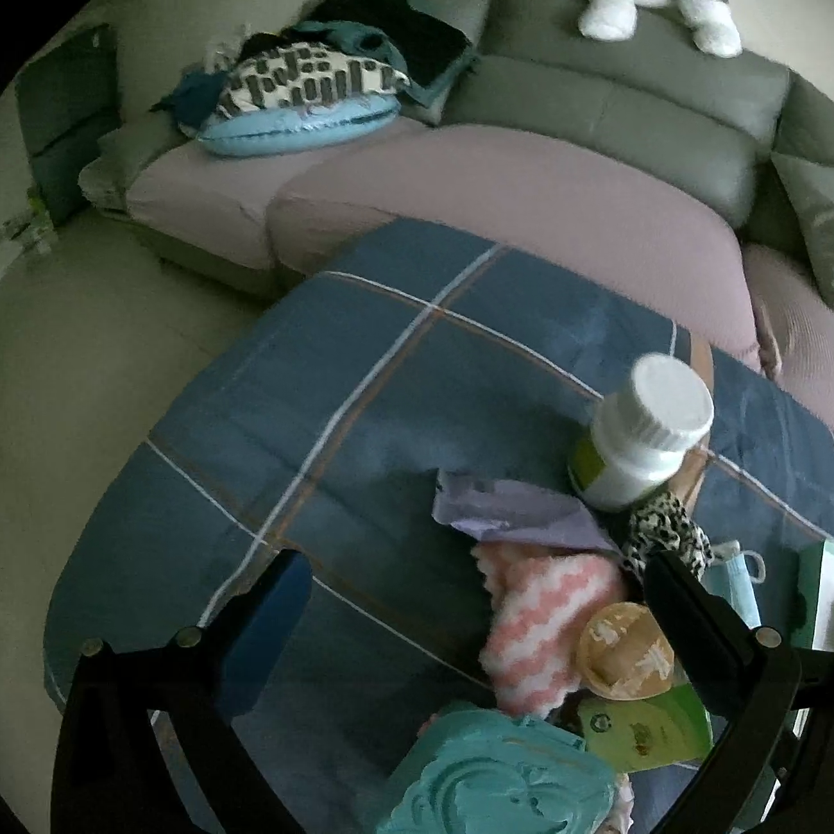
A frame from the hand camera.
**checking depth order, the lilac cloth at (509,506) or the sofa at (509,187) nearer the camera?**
The lilac cloth

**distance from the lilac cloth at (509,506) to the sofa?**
Approx. 47.2 cm

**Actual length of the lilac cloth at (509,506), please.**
Approx. 8.8 cm

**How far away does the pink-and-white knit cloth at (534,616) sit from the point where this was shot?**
Approx. 16.3 cm

